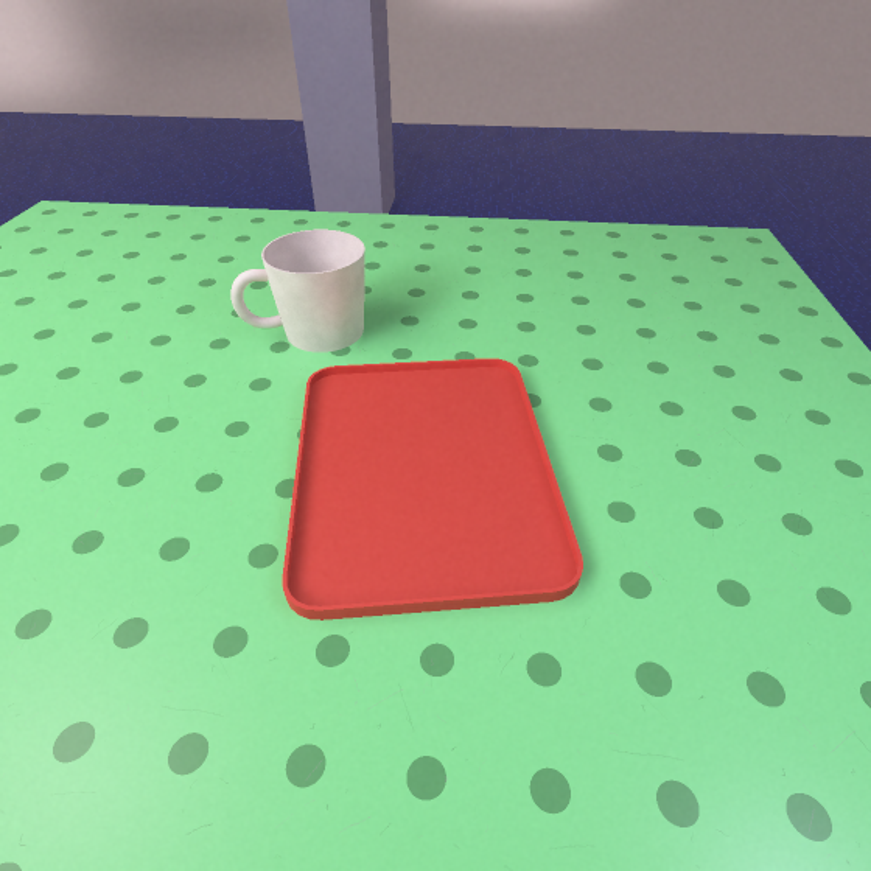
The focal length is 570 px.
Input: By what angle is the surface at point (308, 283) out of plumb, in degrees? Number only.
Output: 4
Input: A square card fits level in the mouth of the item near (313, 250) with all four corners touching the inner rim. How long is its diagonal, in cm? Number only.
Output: 8.1
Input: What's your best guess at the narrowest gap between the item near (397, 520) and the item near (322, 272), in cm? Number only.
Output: 3.5
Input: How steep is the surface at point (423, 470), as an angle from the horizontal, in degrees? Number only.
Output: 0
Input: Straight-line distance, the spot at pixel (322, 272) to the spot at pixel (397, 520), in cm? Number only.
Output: 20.9
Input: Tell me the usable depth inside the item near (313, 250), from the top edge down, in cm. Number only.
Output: 7.0
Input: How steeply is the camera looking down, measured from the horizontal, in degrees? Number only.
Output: 42
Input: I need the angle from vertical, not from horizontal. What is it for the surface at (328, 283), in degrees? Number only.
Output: 4
